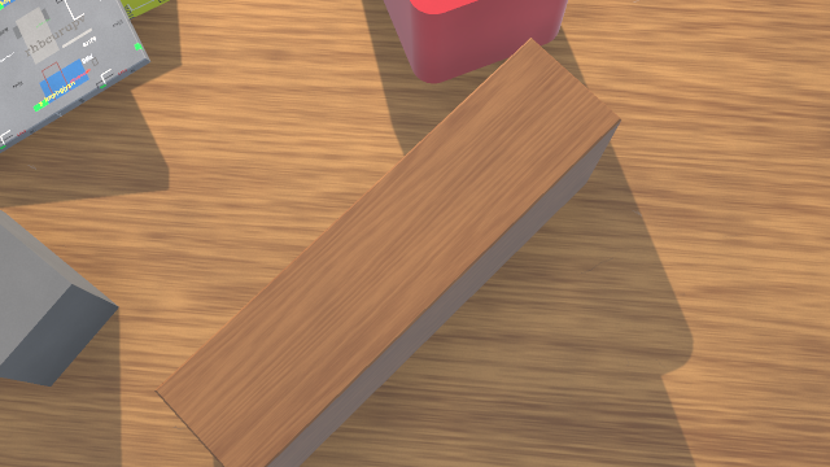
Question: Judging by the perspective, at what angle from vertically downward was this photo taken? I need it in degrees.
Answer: about 14 degrees

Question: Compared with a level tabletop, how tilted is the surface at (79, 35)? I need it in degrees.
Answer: about 10 degrees

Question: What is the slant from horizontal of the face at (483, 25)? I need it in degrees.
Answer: about 90 degrees

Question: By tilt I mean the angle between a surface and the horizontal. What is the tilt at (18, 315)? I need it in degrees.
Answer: about 0 degrees

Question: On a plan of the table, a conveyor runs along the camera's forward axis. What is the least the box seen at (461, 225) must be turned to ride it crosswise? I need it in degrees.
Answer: about 44 degrees

